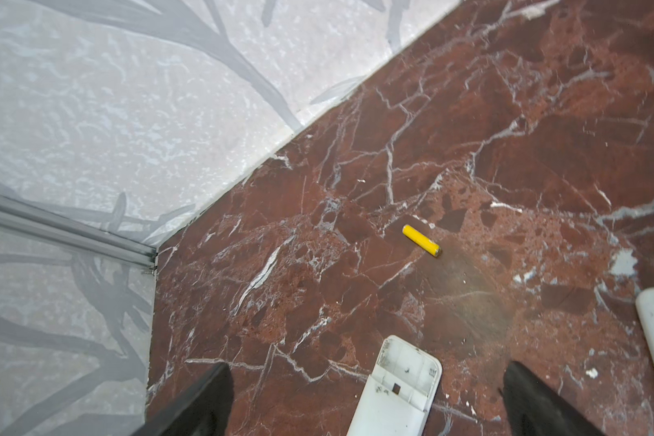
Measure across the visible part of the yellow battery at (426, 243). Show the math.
True size ≈ 4.5 cm
Edges: (403, 227), (440, 253)
Apparent size = sqrt((440 - 403)^2 + (253 - 227)^2) = 45 px
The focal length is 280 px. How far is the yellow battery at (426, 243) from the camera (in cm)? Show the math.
Depth = focal length * true size / apparent size = 280 * 4.5 / 45 = 28.0 cm
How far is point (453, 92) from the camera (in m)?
0.338
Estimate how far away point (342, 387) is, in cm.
26.2
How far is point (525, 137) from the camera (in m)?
0.275
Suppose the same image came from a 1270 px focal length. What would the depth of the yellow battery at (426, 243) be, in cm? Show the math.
Depth = focal length * true size / apparent size = 1270 * 4.5 / 45 = 127.0 cm
